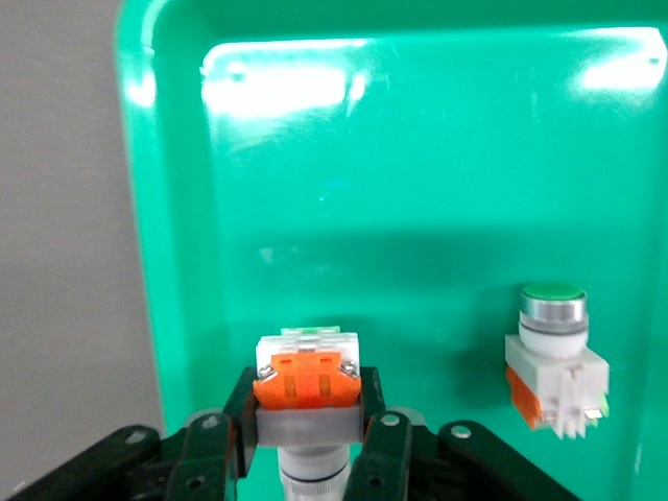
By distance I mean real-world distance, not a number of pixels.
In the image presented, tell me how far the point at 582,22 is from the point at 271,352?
18.8 centimetres

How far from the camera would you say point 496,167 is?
18.7 centimetres

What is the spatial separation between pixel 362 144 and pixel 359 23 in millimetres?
50

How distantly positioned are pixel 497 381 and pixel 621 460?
0.274 ft

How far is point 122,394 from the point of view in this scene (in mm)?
216

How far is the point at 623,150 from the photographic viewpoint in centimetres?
18.5

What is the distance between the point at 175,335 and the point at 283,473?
0.241ft

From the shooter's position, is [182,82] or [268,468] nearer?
[182,82]

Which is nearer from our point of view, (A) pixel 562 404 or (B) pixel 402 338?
(A) pixel 562 404

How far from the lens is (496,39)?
17.5 cm

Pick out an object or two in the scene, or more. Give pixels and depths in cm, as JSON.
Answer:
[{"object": "white-bodied orange-backed button", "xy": [308, 391], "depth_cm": 14.3}]

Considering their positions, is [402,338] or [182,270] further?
[402,338]

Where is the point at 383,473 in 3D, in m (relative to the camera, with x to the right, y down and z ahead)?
(0.010, 0.047, 0.087)

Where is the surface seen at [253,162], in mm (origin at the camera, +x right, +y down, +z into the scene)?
(-39, -43, 188)

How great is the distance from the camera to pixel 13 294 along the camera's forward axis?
205 mm

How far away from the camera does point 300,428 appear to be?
14.3cm

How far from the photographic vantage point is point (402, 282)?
0.20m

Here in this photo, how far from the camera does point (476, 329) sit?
0.671ft
